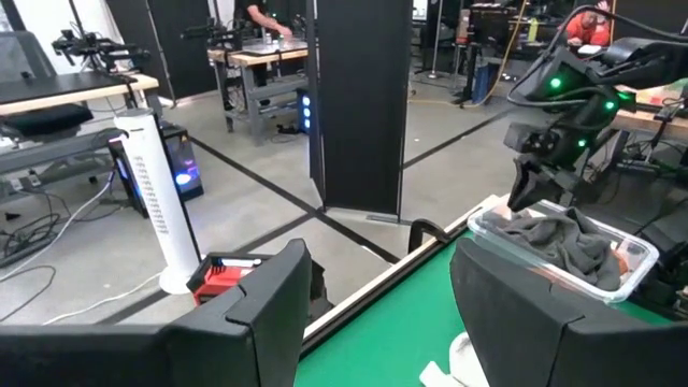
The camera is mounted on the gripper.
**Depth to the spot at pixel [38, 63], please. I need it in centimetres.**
279.9 cm

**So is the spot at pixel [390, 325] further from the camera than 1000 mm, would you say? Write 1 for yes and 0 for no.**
0

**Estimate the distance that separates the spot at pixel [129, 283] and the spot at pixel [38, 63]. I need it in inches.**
86.3 in

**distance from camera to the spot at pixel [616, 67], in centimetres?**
45.7 cm

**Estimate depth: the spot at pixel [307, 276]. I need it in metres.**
0.098 m

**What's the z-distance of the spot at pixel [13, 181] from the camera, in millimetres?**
2503 mm

